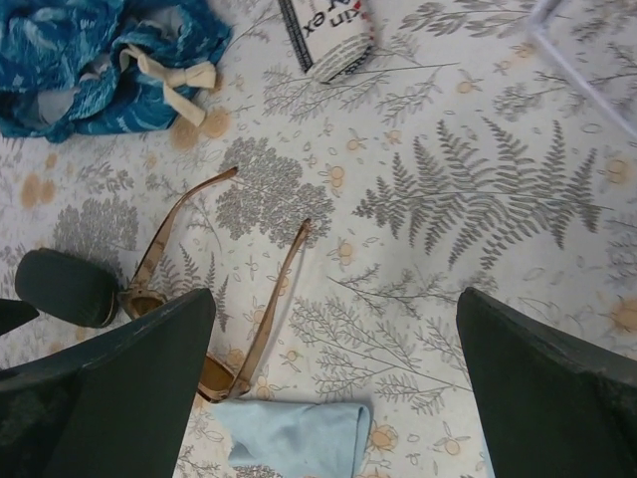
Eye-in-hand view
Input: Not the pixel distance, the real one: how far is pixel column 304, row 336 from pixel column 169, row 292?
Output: It comes to 15.5 cm.
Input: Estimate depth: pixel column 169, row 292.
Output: Estimated at 41.3 cm.
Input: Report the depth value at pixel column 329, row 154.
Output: 33.6 cm or so.
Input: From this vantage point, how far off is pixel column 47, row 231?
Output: I'd estimate 53.1 cm.
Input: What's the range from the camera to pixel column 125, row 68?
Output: It's about 41.9 cm away.
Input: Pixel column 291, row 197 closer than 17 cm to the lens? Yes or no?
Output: no
